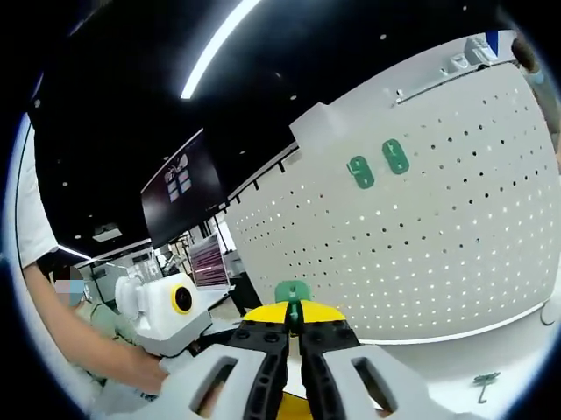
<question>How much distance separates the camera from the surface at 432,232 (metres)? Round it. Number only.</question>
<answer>0.19</answer>
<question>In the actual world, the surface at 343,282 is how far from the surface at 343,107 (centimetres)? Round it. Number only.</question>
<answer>290</answer>
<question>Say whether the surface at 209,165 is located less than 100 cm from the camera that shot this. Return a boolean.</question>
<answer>True</answer>
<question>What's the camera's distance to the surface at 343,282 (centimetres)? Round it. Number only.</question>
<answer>30</answer>
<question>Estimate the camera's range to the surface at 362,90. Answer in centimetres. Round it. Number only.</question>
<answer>217</answer>
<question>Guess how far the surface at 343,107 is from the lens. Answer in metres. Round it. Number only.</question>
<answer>2.46</answer>
